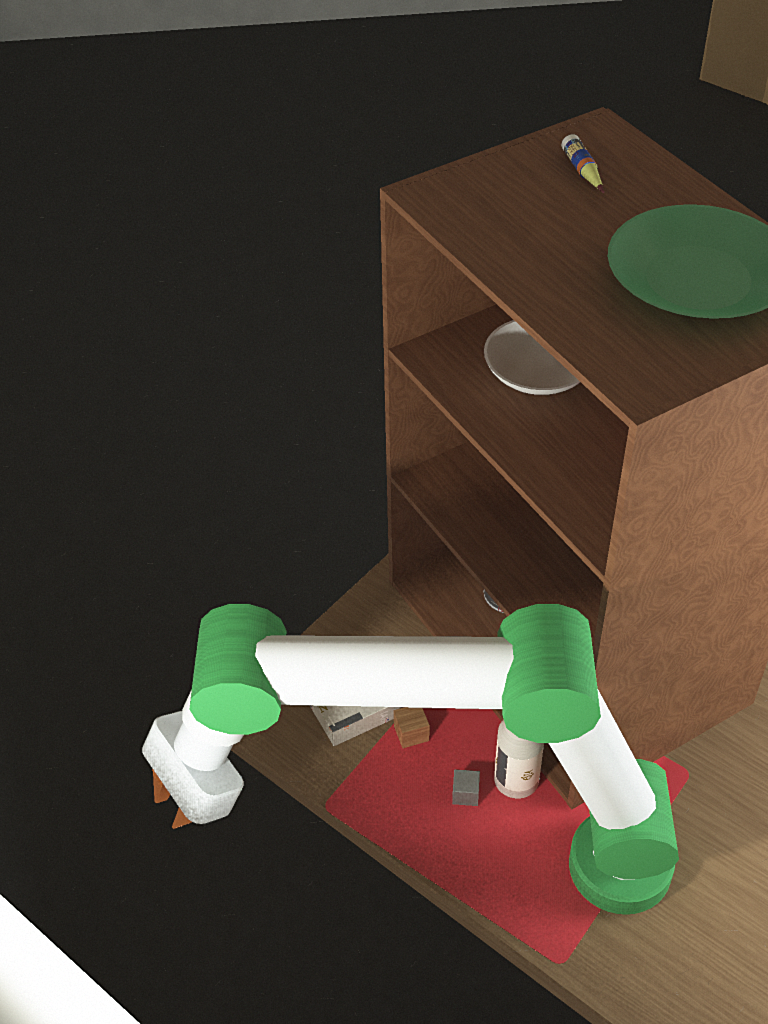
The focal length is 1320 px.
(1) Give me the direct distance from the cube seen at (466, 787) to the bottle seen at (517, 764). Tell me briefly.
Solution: Straight line: 0.2 ft.
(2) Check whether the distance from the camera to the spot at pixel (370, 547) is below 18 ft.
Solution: yes
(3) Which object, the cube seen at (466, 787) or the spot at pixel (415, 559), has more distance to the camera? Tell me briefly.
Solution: The spot at pixel (415, 559) is the more distant one.
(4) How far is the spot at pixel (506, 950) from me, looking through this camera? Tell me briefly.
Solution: Depth: 4.4 ft.
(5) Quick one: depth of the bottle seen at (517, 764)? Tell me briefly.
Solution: 4.6 ft or so.
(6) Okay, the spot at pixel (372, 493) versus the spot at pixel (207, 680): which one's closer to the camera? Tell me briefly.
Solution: The spot at pixel (207, 680) is closer to the camera.
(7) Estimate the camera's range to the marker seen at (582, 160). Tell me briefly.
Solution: 4.0 ft or so.
